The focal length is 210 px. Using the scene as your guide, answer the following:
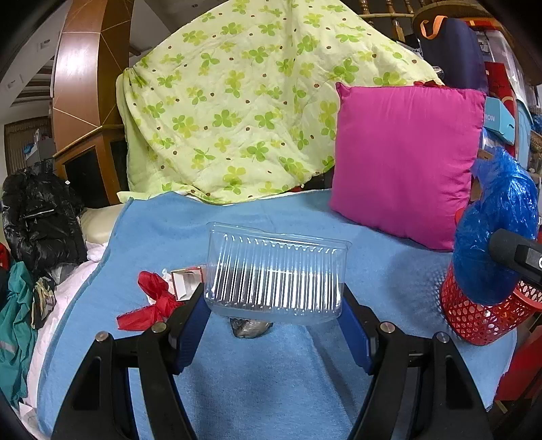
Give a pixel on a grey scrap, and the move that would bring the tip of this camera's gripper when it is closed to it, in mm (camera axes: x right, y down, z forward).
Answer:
(250, 329), offset (-25, 88, 114)

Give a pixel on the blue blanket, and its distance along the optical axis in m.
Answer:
[271,389], 0.188 m

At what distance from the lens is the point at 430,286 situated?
281mm

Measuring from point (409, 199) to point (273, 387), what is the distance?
1.293 ft

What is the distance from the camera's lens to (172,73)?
71.7 cm

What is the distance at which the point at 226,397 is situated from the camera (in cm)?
18.1

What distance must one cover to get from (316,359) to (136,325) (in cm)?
28.7

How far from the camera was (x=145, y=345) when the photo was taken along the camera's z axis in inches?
2.38

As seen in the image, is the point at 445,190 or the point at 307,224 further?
the point at 307,224

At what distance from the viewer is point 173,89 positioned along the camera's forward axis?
74.8cm

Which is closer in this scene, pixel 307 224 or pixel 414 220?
pixel 414 220

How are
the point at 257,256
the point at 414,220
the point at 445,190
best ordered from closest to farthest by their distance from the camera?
the point at 257,256
the point at 445,190
the point at 414,220

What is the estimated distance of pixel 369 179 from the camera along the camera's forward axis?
1.344ft

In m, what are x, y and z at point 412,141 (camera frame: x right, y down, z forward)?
(0.276, -0.178, 0.307)

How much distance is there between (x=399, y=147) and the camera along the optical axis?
1.090 feet

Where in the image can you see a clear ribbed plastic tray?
(276, 270)

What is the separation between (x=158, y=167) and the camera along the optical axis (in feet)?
2.878

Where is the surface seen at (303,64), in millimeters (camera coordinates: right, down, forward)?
(129, -659, 612)

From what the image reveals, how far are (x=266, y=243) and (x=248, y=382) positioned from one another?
0.195 m

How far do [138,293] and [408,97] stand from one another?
69.2 cm
